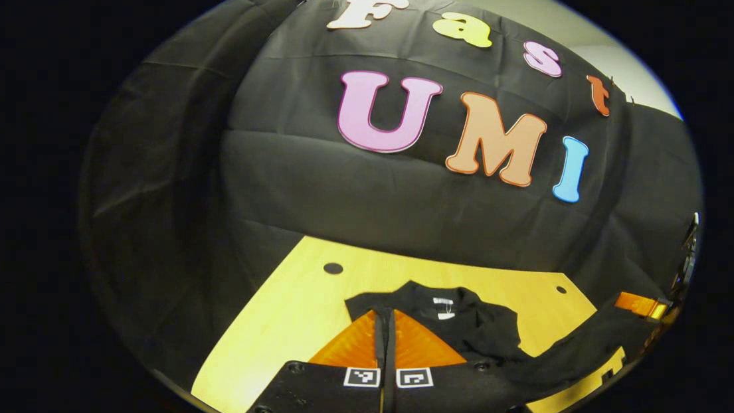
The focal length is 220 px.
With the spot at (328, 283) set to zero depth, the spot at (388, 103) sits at 12.1 centimetres.
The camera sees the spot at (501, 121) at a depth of 53.2 centimetres.
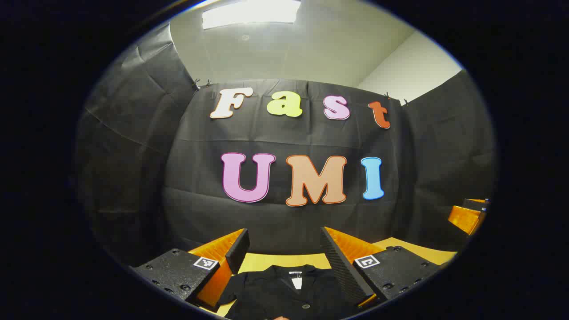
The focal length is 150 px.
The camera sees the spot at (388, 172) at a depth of 65.6 centimetres.
